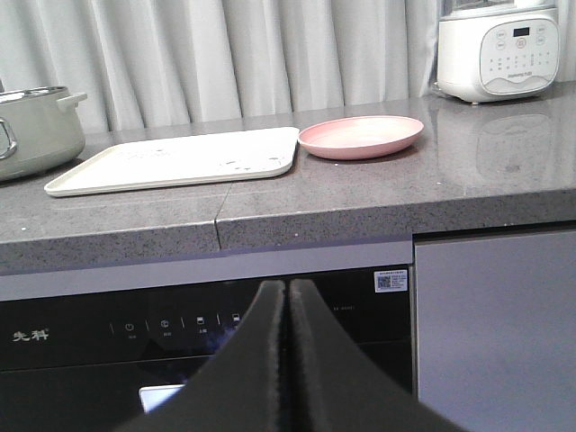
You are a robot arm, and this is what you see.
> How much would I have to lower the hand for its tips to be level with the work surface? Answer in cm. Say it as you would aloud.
thirteen centimetres
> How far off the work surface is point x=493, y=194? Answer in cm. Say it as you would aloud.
zero centimetres
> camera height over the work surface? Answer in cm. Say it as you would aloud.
twenty centimetres
